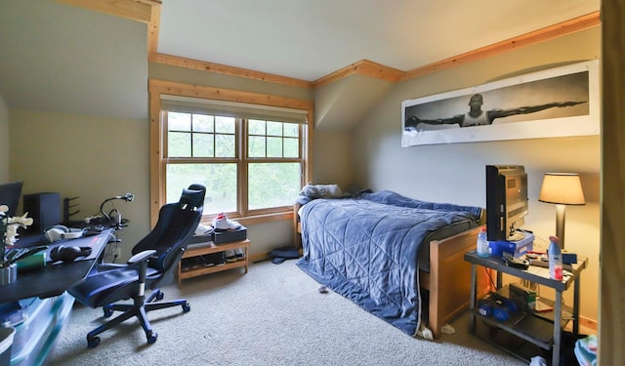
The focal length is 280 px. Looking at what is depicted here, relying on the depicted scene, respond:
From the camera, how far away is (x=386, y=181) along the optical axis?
3824 millimetres

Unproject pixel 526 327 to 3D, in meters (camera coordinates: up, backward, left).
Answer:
(-0.94, -1.83, -1.39)

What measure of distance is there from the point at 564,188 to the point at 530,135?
638 millimetres

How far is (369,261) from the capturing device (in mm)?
2453

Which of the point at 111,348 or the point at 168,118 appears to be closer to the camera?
the point at 111,348

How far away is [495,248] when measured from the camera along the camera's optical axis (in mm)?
1959

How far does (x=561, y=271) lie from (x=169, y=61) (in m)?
3.62

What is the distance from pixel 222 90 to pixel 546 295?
378 centimetres

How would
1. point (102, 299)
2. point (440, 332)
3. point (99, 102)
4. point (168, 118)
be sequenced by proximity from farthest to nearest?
point (168, 118)
point (99, 102)
point (440, 332)
point (102, 299)

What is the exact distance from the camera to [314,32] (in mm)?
2369

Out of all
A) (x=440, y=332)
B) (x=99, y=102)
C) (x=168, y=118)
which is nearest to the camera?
(x=440, y=332)

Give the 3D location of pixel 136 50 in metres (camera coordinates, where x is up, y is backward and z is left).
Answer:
(1.05, -2.22, 1.39)

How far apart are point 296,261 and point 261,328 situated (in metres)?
1.41

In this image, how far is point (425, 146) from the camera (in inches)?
131

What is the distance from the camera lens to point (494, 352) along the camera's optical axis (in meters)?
1.84

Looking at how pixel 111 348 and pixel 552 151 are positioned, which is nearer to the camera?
pixel 111 348

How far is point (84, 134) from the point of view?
257cm

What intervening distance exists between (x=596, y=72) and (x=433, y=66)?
1377mm

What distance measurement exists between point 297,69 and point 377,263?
235 cm

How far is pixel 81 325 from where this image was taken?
2096 mm

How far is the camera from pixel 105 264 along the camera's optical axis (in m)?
2.19

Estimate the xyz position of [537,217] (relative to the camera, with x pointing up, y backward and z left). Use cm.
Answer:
(-30, -248, -199)

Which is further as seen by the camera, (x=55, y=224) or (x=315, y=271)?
(x=315, y=271)
